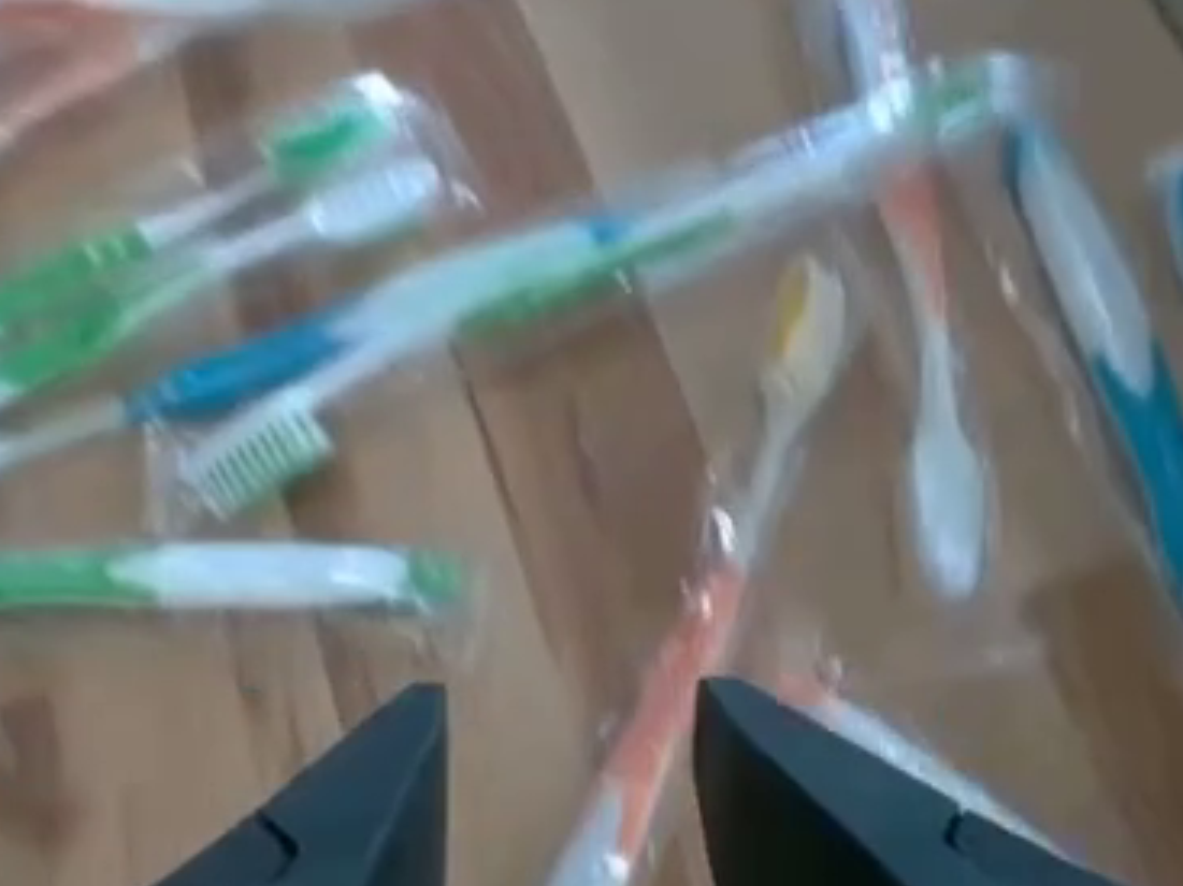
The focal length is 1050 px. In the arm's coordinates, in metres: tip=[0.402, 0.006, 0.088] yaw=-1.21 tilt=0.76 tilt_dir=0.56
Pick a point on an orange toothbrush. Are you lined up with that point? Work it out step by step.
Orange toothbrush: pixel (636, 778)
Spot straight below the gripper: (634, 824)
Gap right in the picture ≈ 0.001 m
Gap up in the picture ≈ 0.008 m
Picture right, in the arm's axes = (cos(yaw), sin(yaw)) = (cos(-1.21), sin(-1.21)) = (0.353, -0.936)
Picture up, in the arm's axes = (-sin(yaw), cos(yaw)) = (0.936, 0.353)
Move = gap right × picture right + gap up × picture up = 0.001 × (0.353, -0.936) + 0.008 × (0.936, 0.353) = (0.008, 0.002) m
Target = tip + move = (0.402, 0.006) + (0.008, 0.002) = (0.410, 0.008) m
Length of the move = √(0.008² + 0.002²) = 0.008 m
Lined up (within 0.02 m)? 0.008 < 0.02, so yes
